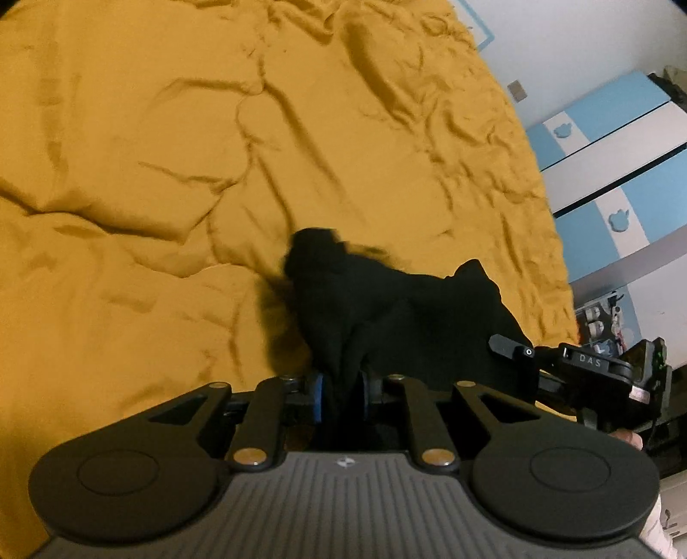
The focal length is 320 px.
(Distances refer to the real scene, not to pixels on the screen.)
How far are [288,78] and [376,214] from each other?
186 millimetres

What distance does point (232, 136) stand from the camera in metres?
0.208

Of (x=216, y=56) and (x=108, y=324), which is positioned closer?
(x=108, y=324)

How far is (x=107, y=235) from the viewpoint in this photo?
0.398 ft

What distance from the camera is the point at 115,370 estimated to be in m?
0.101

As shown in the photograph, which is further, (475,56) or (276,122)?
(475,56)

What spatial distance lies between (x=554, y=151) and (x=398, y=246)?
2.181 metres

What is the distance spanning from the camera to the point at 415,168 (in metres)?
0.434

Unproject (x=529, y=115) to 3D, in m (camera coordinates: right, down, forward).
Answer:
(1.352, -1.262, 1.824)

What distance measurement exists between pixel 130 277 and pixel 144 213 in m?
0.037

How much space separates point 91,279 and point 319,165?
21.2cm

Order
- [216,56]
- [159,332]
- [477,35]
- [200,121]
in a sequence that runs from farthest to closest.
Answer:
[477,35]
[216,56]
[200,121]
[159,332]

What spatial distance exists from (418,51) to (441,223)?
0.412 m

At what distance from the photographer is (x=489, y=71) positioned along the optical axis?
2.645 feet

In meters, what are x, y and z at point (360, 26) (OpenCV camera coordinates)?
(0.028, -0.473, 0.440)

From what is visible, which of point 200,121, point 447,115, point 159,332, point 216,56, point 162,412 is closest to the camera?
point 162,412

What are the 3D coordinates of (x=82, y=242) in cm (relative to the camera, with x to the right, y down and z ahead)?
(-12.2, -2.1, 11.0)

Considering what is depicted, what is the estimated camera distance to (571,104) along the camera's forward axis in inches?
64.25

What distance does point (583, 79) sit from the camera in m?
1.433

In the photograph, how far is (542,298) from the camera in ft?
1.833

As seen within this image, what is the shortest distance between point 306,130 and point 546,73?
225.6 centimetres

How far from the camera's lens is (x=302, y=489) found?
0.051 m

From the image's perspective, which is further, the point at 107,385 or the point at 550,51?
the point at 550,51
